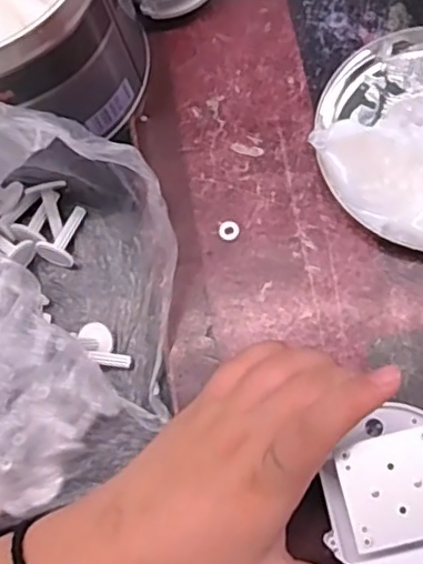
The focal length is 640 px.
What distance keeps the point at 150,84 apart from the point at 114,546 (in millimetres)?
245

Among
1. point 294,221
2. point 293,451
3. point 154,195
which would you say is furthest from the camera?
point 294,221

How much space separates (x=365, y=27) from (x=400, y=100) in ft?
0.170

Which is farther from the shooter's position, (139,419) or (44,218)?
(44,218)

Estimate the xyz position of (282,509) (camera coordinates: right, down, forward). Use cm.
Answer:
(2.9, 9.0, 25.5)

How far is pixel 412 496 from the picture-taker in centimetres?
25.6

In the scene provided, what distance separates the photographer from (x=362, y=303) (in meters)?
0.321

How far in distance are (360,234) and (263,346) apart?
3.25 inches

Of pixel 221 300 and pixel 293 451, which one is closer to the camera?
pixel 293 451

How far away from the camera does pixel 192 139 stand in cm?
35.6

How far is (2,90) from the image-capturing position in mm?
291

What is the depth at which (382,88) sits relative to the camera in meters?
0.350

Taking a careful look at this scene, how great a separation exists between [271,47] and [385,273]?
149 millimetres

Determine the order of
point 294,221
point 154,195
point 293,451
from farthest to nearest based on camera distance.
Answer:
1. point 294,221
2. point 154,195
3. point 293,451

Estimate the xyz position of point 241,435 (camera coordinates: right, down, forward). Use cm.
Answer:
(1.3, 6.2, 26.3)

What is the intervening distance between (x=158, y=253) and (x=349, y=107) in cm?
13.7

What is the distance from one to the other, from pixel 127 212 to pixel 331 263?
0.110m

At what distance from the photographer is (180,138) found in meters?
0.357

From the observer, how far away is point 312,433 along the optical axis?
24.0 cm

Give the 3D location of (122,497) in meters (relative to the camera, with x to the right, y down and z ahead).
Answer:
(-0.036, 0.088, 0.268)

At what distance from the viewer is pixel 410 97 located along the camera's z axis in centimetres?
34.7

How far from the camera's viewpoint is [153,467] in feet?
0.898

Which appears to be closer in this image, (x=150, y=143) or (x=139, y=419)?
(x=139, y=419)
